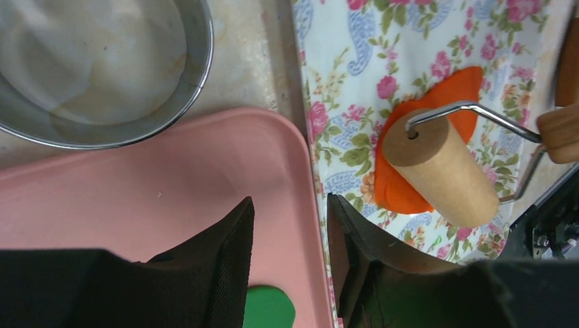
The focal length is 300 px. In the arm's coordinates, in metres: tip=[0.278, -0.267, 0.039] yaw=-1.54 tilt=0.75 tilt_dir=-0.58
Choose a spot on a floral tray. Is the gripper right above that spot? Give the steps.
Floral tray: pixel (382, 47)
Spot straight below the gripper: (276, 189)
Offset right in the picture ≈ 0.067 m
Offset up in the picture ≈ 0.078 m
Picture right, in the arm's axes = (cos(yaw), sin(yaw)) = (cos(-1.54), sin(-1.54)) = (0.031, -1.000)
Picture up, in the arm's axes = (-sin(yaw), cos(yaw)) = (1.000, 0.031)
Move = offset right * picture right + offset up * picture up = 0.067 * (0.031, -1.000) + 0.078 * (1.000, 0.031) = (0.080, -0.065) m
New position = tip + move = (0.278, -0.267) + (0.080, -0.065) = (0.358, -0.332) m
Distance to move = sqrt(0.080^2 + (-0.065)^2) = 0.103 m
Lined up (within 0.02 m)? 0.103 >= 0.02, so no
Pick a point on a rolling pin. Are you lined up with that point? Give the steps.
Rolling pin: pixel (425, 150)
Spot straight below the gripper: (276, 189)
Offset right in the picture ≈ 0.074 m
Offset up in the picture ≈ 0.022 m
Picture right, in the arm's axes = (cos(yaw), sin(yaw)) = (cos(-1.54), sin(-1.54)) = (0.031, -1.000)
Picture up, in the arm's axes = (-sin(yaw), cos(yaw)) = (1.000, 0.031)
Move = offset right * picture right + offset up * picture up = 0.074 * (0.031, -1.000) + 0.022 * (1.000, 0.031) = (0.024, -0.073) m
New position = tip + move = (0.278, -0.267) + (0.024, -0.073) = (0.302, -0.340) m
Distance to move = sqrt(0.024^2 + (-0.073)^2) = 0.077 m
Lined up (within 0.02 m)? 0.077 >= 0.02, so no
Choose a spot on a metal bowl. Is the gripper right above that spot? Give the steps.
Metal bowl: pixel (31, 122)
Spot straight below the gripper: (276, 189)
Offset right in the picture ≈ -0.098 m
Offset up in the picture ≈ 0.045 m
Picture right, in the arm's axes = (cos(yaw), sin(yaw)) = (cos(-1.54), sin(-1.54)) = (0.031, -1.000)
Picture up, in the arm's axes = (-sin(yaw), cos(yaw)) = (1.000, 0.031)
Move = offset right * picture right + offset up * picture up = -0.098 * (0.031, -1.000) + 0.045 * (1.000, 0.031) = (0.042, 0.099) m
New position = tip + move = (0.278, -0.267) + (0.042, 0.099) = (0.320, -0.168) m
Distance to move = sqrt(0.042^2 + 0.099^2) = 0.108 m
Lined up (within 0.02 m)? 0.108 >= 0.02, so no
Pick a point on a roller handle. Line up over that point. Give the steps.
Roller handle: pixel (558, 123)
Spot straight below the gripper: (276, 189)
Offset right in the picture ≈ 0.125 m
Offset up in the picture ≈ 0.038 m
Picture right, in the arm's axes = (cos(yaw), sin(yaw)) = (cos(-1.54), sin(-1.54)) = (0.031, -1.000)
Picture up, in the arm's axes = (-sin(yaw), cos(yaw)) = (1.000, 0.031)
Move = offset right * picture right + offset up * picture up = 0.125 * (0.031, -1.000) + 0.038 * (1.000, 0.031) = (0.042, -0.124) m
New position = tip + move = (0.278, -0.267) + (0.042, -0.124) = (0.320, -0.391) m
Distance to move = sqrt(0.042^2 + (-0.124)^2) = 0.131 m
Lined up before moving (within 0.02 m)? 0.131 >= 0.02, so no
